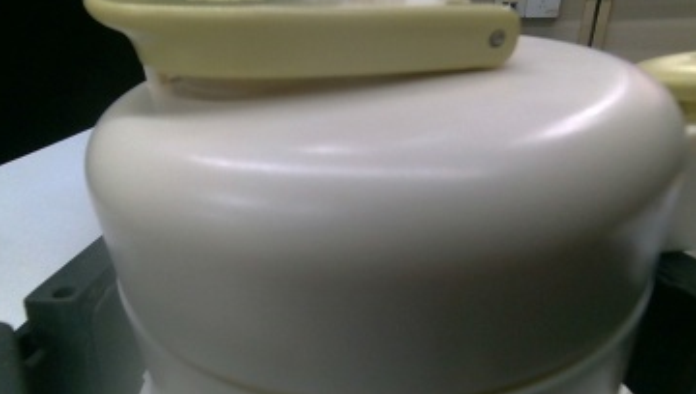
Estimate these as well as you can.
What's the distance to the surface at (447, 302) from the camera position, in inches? roughly 1.8 in
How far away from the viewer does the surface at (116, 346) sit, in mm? roughly 68 mm
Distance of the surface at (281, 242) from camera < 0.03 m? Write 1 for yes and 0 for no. 0
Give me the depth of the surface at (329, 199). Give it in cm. roughly 4.4 cm
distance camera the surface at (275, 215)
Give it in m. roughly 0.044 m
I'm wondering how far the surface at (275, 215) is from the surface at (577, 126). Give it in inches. roughly 1.5 in
